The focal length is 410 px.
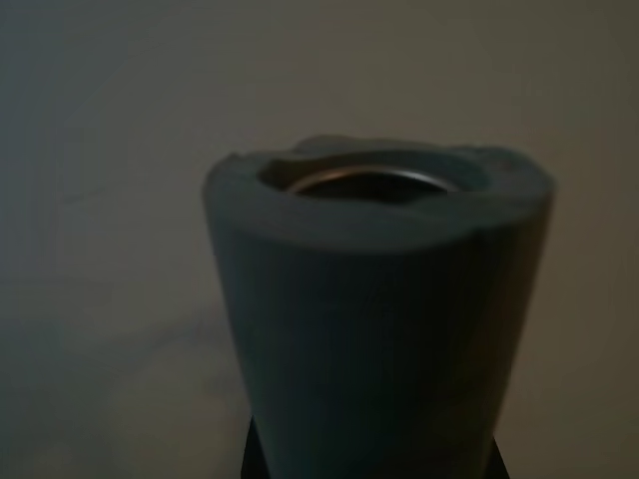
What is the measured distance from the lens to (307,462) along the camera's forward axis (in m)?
0.081

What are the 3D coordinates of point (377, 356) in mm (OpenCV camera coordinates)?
(13, 27, 90)

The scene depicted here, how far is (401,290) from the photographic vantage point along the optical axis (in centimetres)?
12.8

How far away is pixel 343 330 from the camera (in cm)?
9.5

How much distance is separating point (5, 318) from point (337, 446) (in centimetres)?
23.4

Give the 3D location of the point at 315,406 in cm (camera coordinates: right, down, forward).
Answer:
(-0.1, 3.6, 8.3)

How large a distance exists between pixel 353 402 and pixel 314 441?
1.1cm

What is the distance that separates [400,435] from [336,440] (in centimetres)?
1.3

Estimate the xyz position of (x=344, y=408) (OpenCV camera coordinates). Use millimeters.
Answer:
(5, 35, 82)

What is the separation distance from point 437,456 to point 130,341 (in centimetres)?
19.7

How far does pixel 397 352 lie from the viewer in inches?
3.63

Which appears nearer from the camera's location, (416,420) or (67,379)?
(416,420)

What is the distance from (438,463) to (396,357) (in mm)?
24

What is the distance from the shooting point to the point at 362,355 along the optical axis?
0.089 metres

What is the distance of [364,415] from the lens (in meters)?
0.082

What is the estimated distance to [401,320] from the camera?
0.320 feet

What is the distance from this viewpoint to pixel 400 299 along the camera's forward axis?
116mm

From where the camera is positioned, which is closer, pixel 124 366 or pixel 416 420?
pixel 416 420

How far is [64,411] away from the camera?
0.255 m
